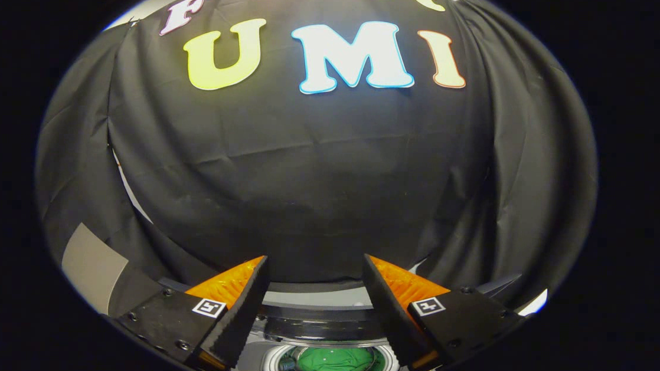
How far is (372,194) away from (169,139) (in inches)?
31.86

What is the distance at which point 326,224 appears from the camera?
0.72 meters

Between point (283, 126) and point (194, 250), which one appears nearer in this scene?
point (283, 126)

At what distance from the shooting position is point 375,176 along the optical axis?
655mm

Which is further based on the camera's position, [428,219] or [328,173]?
[428,219]

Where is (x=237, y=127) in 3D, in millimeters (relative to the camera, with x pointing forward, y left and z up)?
(553, 301, 218)

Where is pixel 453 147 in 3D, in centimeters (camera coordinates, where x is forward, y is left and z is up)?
(64.0, -49.0, 16.9)

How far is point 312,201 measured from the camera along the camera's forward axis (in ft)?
2.23

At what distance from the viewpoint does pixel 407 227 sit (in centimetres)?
78.7

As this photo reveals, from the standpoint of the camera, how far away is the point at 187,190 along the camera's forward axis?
2.054ft

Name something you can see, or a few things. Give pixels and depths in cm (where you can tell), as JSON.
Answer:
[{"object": "black cloth wall", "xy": [303, 171], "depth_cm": 63.1}, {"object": "washing machine", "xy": [314, 298]}]

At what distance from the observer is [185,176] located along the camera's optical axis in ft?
1.98

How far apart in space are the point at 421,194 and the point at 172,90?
3.511 ft

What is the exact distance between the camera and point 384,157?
24.68 inches

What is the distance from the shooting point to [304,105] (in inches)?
21.37

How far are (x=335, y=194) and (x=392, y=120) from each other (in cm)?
35.1

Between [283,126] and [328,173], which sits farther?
[328,173]

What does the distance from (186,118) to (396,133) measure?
732 millimetres
